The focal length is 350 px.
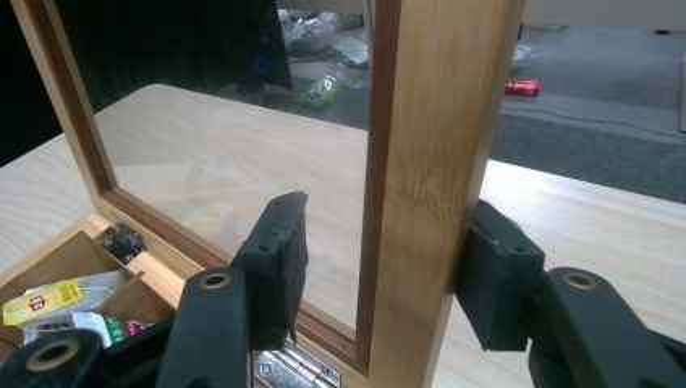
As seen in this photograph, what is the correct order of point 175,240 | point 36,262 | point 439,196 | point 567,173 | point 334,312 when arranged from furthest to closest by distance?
point 567,173 > point 36,262 > point 175,240 > point 334,312 > point 439,196

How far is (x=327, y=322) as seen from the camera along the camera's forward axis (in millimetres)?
107

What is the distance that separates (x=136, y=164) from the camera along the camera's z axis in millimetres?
184

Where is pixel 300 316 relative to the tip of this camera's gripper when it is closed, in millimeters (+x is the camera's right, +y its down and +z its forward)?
(-23, 34, 4)

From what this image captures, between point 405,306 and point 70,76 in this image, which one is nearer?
point 405,306

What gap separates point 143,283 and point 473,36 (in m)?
0.195

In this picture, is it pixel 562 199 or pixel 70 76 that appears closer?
pixel 70 76

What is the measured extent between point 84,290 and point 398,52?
0.223 metres

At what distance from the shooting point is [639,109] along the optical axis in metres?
1.268

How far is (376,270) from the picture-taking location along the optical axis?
0.256ft

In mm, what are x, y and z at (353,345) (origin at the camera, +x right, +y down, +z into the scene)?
(3, 42, 97)

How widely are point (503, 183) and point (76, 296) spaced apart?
30.3 cm

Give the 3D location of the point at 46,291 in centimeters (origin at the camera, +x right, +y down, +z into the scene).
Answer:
(-16.6, 5.5, 19.5)

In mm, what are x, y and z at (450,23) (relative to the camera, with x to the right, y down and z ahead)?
(15, -24, 50)

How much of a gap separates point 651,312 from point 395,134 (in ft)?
0.770

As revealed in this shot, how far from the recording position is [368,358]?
0.094m

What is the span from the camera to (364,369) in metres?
0.097

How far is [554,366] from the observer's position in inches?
2.50

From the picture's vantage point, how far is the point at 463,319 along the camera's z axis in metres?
0.216

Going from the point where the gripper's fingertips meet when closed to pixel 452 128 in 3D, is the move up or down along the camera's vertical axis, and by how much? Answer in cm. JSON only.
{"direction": "up", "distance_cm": 1.7}

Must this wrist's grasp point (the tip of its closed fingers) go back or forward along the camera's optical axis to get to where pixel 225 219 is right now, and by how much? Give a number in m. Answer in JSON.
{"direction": "forward", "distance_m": 0.035}

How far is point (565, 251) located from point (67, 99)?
1.021ft

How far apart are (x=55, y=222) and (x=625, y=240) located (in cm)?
48.6

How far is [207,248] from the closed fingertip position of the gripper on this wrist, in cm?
9.2

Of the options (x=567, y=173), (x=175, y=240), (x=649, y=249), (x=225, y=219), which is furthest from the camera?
(x=567, y=173)

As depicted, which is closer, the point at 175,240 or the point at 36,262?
the point at 175,240

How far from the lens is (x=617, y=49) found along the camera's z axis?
5.164ft
